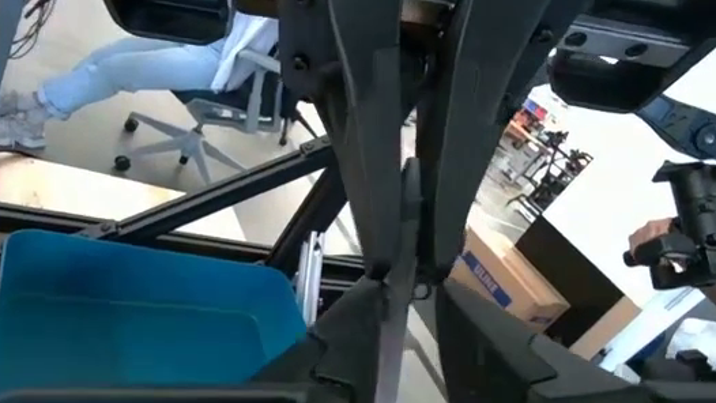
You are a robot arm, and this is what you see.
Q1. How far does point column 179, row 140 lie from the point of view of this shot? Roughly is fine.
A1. Roughly 214cm.

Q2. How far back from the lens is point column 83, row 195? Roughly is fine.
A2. Somewhere near 52cm.

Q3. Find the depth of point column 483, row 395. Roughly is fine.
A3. 7cm.

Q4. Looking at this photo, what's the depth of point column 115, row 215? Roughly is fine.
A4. I'd estimate 52cm.

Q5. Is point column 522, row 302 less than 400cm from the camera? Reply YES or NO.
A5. YES

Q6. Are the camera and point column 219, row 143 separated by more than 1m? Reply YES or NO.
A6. YES

